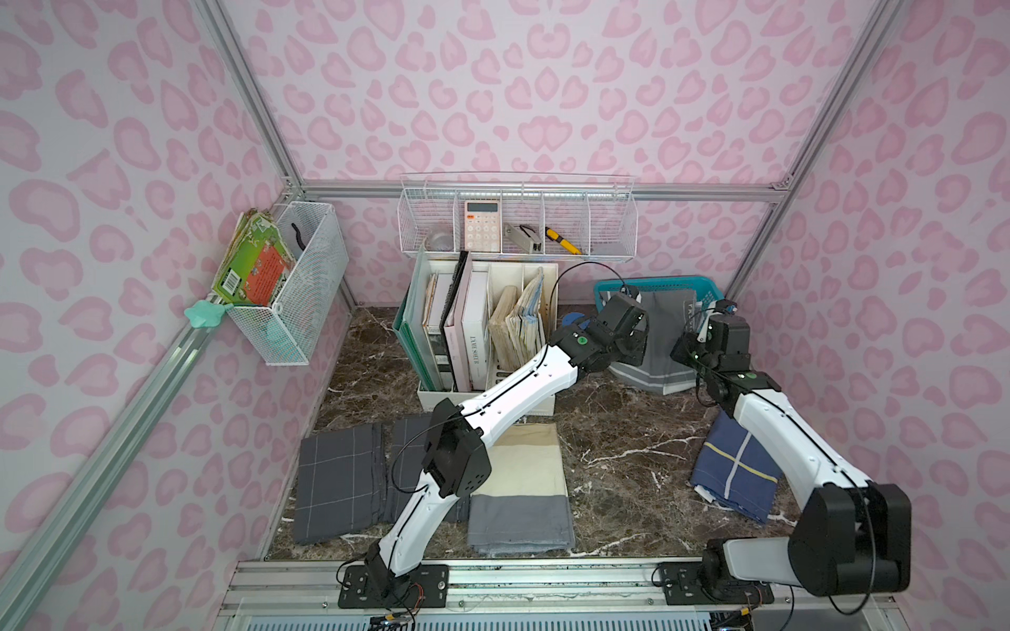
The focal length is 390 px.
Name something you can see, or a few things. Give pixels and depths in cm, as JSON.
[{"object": "cream and grey folded pillowcase", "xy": [524, 508], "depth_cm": 83.0}, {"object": "white book", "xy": [475, 321], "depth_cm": 83.3}, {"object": "green red booklet", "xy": [258, 261], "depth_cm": 74.8}, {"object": "green folder", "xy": [408, 328], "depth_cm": 77.1}, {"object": "mint green clip", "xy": [202, 316], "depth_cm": 63.2}, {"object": "clear tape roll", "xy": [443, 243], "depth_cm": 100.0}]
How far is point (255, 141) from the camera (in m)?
0.84
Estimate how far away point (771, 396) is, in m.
0.57
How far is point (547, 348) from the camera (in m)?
0.60
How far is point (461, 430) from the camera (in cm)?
60.0
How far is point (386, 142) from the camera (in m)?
0.90
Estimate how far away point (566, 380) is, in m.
0.59
